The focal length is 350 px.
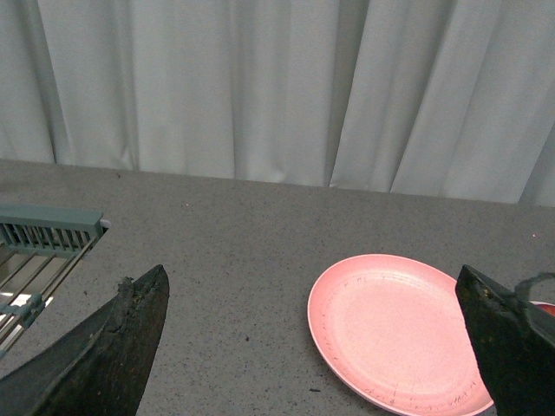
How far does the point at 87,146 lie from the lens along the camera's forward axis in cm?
74.5

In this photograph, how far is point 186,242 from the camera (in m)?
0.562

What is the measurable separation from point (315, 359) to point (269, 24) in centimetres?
52.0

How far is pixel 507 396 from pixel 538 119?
697mm

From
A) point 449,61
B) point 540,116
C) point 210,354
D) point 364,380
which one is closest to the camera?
point 364,380

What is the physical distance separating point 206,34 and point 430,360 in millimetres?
593

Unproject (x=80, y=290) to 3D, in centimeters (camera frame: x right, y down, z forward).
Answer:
(-26.6, 10.5, 46.5)

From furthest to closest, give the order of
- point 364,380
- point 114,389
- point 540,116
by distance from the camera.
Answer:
point 540,116 → point 364,380 → point 114,389

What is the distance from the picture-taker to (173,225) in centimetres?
59.8

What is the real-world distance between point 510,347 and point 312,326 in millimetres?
331

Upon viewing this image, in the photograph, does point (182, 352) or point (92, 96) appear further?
point (92, 96)

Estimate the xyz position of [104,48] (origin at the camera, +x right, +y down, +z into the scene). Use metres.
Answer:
(-0.318, -0.303, 0.632)

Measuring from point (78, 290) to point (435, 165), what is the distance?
0.644m

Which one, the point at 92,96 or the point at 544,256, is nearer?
the point at 544,256

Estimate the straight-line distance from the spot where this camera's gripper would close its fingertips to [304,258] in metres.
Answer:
0.441

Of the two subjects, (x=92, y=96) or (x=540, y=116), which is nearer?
(x=540, y=116)

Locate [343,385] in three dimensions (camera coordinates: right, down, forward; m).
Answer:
(0.071, 0.181, 0.363)

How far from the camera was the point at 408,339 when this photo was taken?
1.343 ft

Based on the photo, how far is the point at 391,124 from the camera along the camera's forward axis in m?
0.644

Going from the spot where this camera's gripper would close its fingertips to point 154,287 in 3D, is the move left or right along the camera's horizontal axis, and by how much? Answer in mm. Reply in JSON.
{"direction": "left", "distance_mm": 41}

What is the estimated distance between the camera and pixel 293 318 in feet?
1.432

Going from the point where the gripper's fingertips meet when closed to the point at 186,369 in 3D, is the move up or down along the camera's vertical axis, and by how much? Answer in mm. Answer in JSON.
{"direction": "down", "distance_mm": 151}

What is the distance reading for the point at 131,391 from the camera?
0.080 m

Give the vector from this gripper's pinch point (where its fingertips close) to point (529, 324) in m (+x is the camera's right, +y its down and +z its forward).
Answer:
(0.044, 0.005, -0.028)

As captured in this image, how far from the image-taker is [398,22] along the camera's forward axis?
0.545m

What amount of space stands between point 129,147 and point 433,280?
2.138ft

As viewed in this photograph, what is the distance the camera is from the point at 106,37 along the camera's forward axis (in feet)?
2.042
